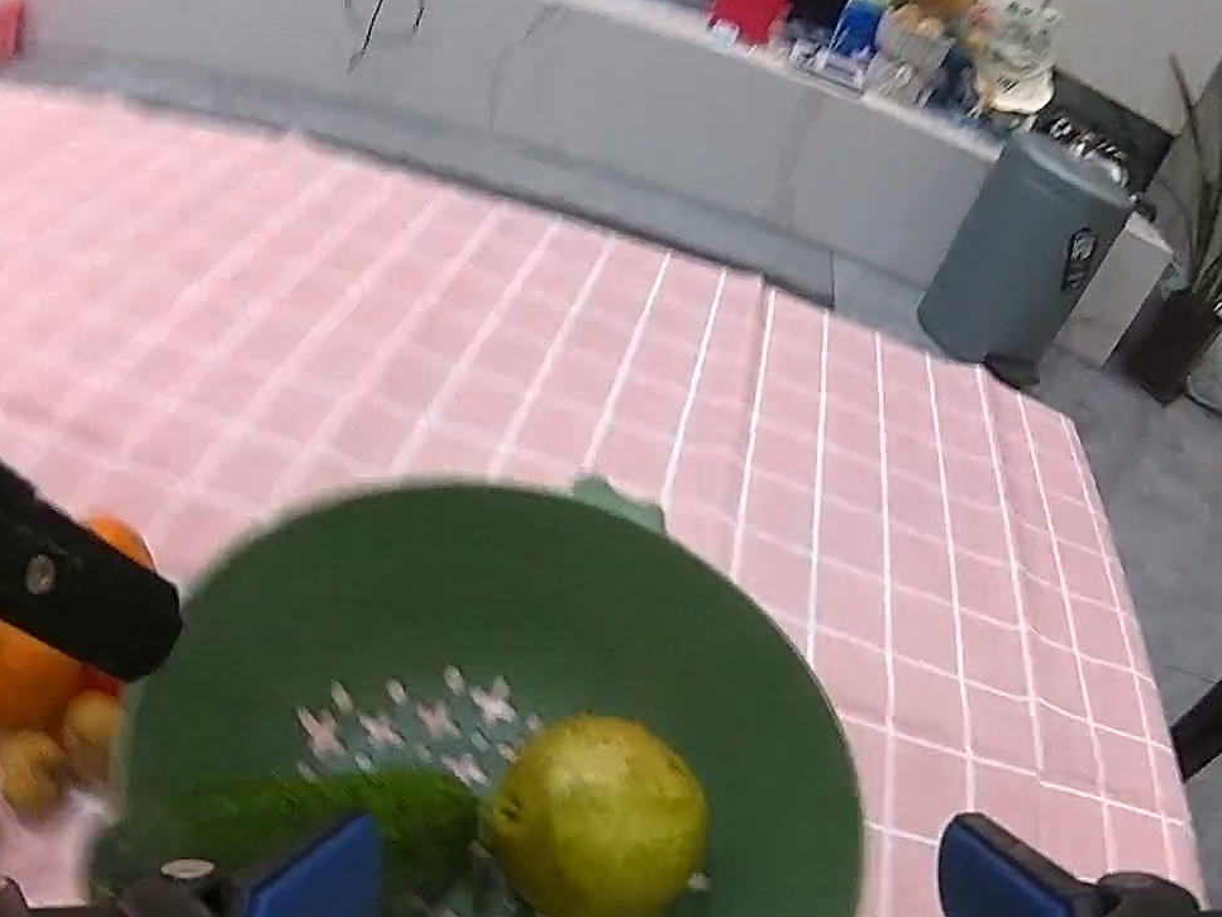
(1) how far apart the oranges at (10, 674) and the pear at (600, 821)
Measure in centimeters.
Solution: 18.6
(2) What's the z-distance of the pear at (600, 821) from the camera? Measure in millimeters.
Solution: 255
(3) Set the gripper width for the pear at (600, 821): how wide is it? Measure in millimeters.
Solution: 66
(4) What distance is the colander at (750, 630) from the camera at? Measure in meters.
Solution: 0.294
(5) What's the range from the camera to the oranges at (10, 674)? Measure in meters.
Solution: 0.240
